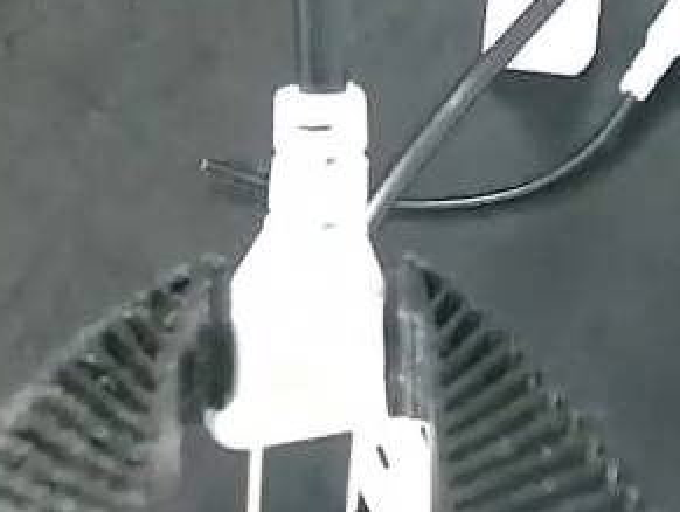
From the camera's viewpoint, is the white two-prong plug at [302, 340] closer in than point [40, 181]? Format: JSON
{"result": true}
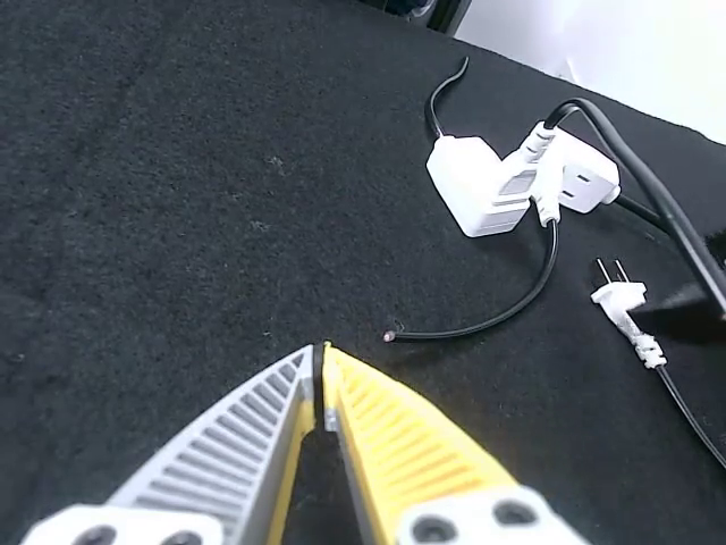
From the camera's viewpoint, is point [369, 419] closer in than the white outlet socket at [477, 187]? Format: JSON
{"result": true}
